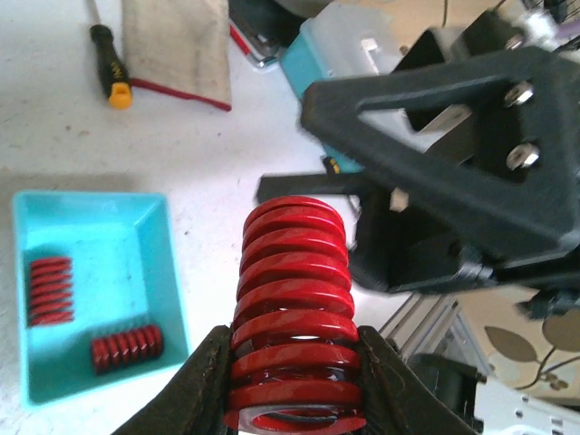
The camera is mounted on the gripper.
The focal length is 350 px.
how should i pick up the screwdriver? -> by its handle
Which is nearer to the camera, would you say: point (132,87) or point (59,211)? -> Point (59,211).
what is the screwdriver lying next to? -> a beige cloth with a red edge
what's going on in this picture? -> a gripper is holding something shiny, red and ridged over a speckled white surface, with a few other items and part of a black robot arm around it.
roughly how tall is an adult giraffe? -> an adult giraffe is usually around 4.5 to 5.5 meters tall.
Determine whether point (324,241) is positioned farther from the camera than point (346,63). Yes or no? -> no
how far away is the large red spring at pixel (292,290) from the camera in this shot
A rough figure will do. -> 8 centimetres.
